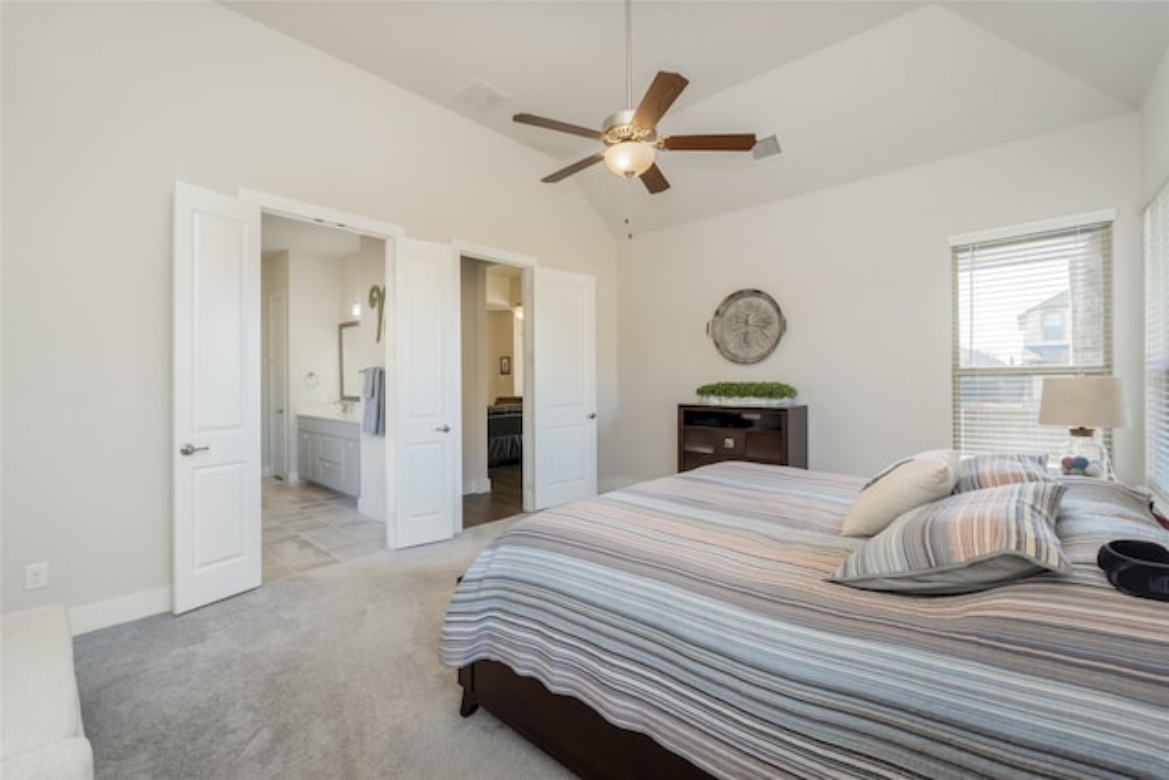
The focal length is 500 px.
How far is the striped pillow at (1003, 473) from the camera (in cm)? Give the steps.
Edges: (958, 475), (1047, 463)
True size ≈ 33.6 cm
Size in pixels = sqrt((1047 - 958)^2 + (475 - 463)^2) = 90 px
Distance from the camera = focal length * true size / size in pixels = 500 * 33.6 / 90 = 186.7 cm
